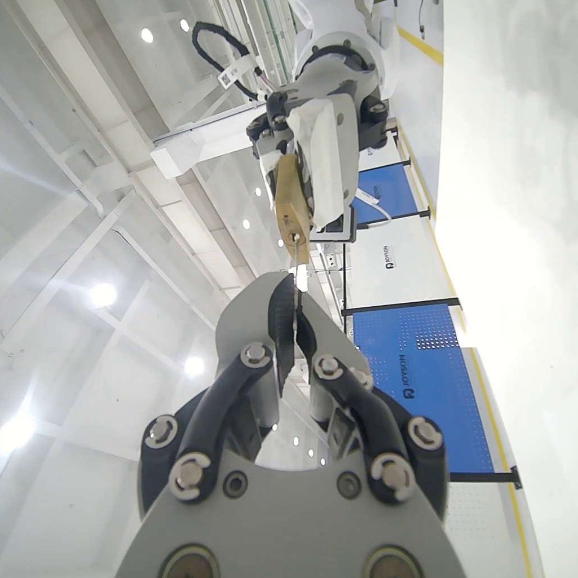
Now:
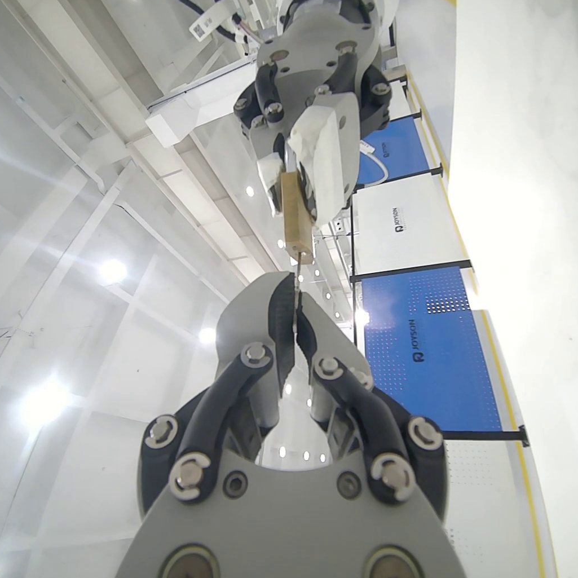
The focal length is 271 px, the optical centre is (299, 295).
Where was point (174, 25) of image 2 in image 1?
[184, 68]
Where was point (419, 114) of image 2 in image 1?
[409, 162]
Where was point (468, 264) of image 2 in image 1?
[456, 302]
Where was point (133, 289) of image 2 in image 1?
[121, 314]
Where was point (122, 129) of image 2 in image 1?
[127, 159]
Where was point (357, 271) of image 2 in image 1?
[349, 305]
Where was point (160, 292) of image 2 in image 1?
[148, 319]
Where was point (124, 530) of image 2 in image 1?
[90, 573]
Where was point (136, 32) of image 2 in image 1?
[147, 72]
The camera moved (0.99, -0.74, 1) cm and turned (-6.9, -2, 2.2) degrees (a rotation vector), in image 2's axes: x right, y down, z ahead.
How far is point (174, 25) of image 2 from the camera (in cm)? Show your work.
Same point in image 1: (184, 68)
Lens distortion: too large to triangulate
Depth ≈ 346.8 cm
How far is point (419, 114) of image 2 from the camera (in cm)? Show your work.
Same point in image 1: (409, 162)
Lens distortion: too large to triangulate
Depth ≈ 374.8 cm
